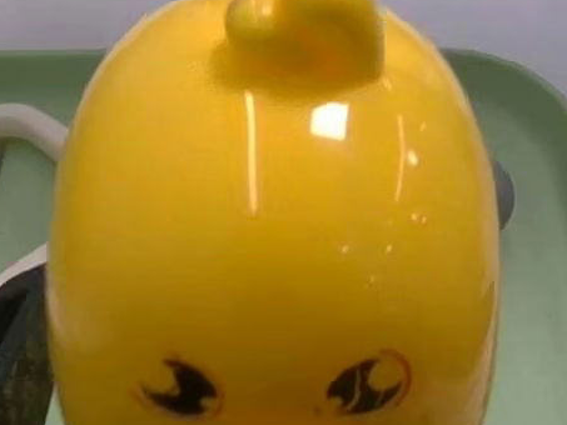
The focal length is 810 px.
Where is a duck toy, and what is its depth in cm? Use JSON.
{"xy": [270, 300], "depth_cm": 6.5}
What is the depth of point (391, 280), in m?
0.067
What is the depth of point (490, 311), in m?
0.077
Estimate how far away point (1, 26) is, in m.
0.254
